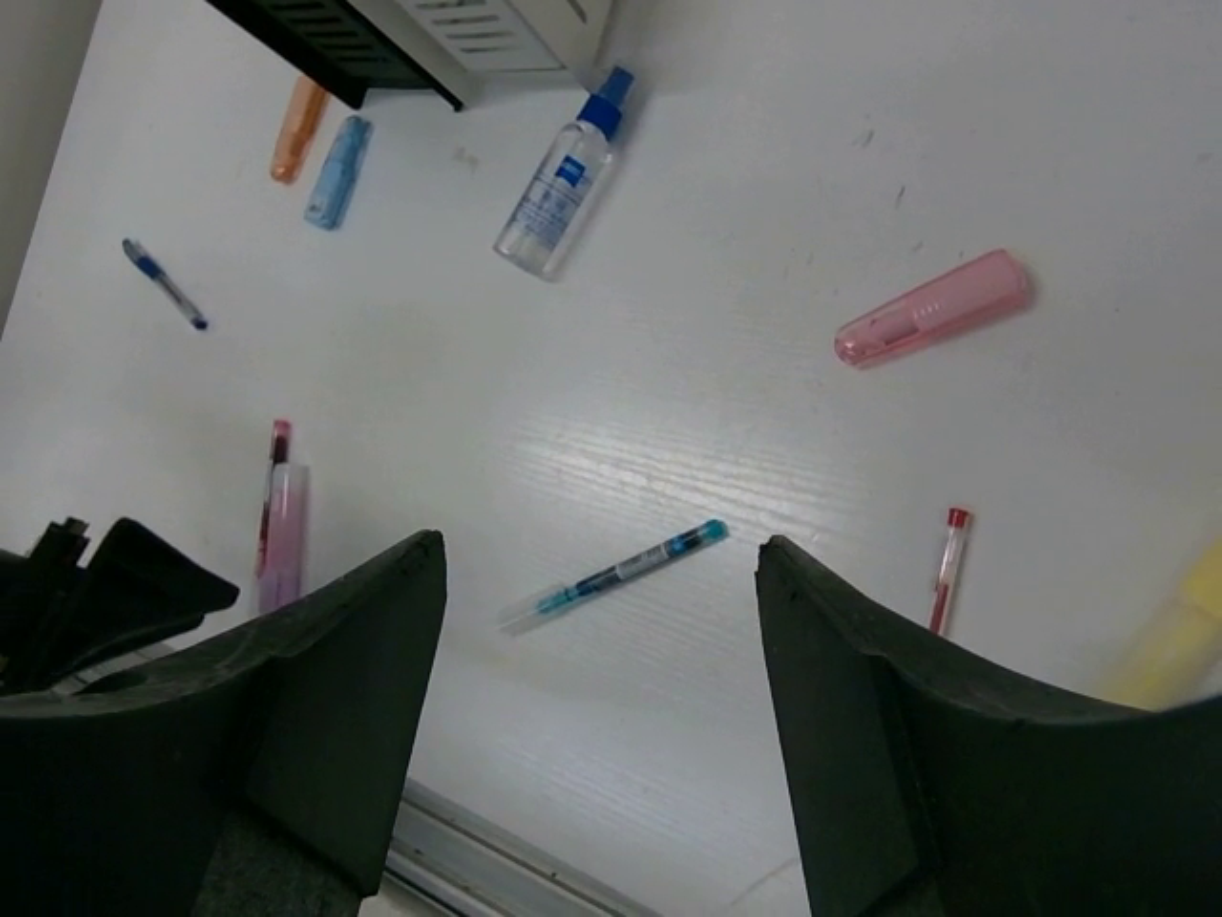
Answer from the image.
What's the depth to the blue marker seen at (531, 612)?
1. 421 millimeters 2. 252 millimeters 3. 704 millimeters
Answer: 1
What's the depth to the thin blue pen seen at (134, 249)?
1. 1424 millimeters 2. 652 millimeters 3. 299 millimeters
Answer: 2
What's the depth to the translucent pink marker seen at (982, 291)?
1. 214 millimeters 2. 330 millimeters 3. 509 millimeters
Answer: 2
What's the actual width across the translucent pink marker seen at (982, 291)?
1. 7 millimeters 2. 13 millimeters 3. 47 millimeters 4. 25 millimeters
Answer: 4
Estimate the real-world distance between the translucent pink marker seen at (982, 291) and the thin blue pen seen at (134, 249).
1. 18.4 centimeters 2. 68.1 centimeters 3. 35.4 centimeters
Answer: 2
